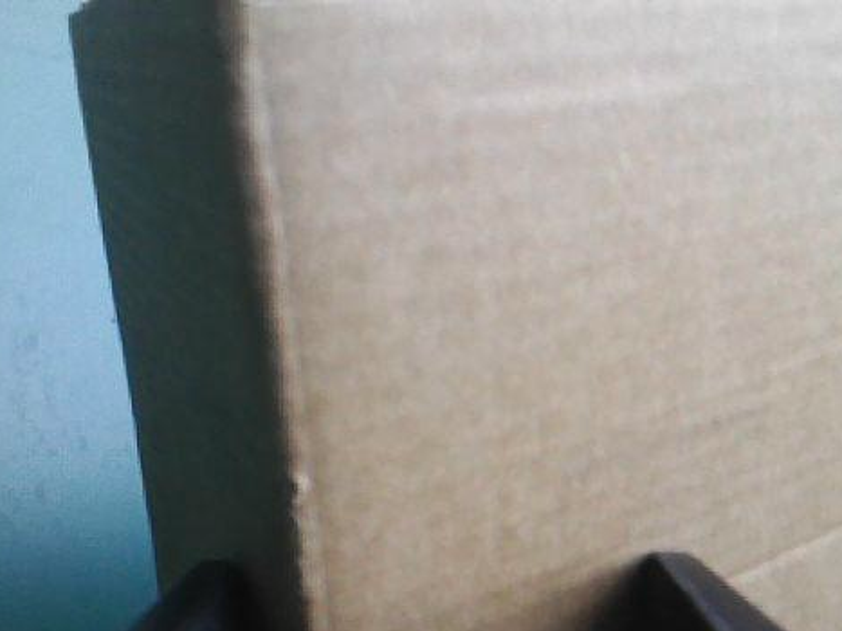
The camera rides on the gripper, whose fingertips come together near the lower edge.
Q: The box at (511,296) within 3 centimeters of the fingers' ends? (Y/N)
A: N.
